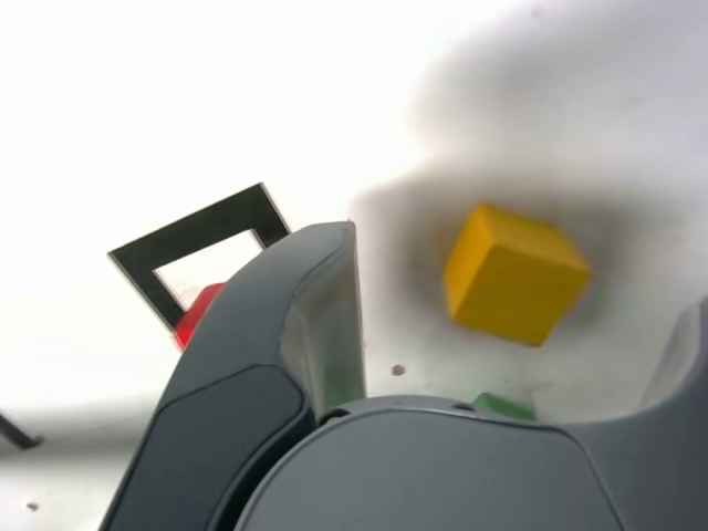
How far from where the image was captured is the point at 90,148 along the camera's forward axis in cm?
19.7

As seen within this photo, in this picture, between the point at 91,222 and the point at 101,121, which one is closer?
the point at 101,121

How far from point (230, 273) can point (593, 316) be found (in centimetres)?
18.7

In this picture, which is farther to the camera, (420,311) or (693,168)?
(420,311)

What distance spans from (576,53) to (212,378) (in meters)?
0.169

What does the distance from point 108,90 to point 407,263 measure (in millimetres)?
153

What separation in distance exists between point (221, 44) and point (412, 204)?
4.01 inches

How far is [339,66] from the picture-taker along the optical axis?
169 mm

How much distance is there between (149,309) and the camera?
0.242 m

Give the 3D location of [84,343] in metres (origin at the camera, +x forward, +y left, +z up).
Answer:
(0.261, 0.162, -0.047)

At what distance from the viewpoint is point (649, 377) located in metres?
0.233

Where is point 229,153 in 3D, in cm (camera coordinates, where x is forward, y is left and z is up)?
(19.2, 5.4, 5.0)

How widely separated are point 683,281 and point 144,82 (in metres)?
0.259

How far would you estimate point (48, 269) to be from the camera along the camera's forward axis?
0.771 feet

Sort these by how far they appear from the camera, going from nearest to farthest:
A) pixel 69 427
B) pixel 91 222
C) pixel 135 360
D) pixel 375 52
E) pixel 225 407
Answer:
pixel 225 407, pixel 375 52, pixel 91 222, pixel 135 360, pixel 69 427

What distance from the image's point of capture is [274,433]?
0.064m

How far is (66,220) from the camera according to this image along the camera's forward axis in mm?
218

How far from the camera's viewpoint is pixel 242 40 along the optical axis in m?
0.168

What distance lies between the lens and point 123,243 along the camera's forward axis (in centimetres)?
22.2

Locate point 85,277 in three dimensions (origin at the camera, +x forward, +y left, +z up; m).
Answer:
(0.235, 0.145, -0.006)

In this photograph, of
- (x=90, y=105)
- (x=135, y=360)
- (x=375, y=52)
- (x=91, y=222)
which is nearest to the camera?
(x=375, y=52)

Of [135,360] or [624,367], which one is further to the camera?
[135,360]

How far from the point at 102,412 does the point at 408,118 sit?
278 mm
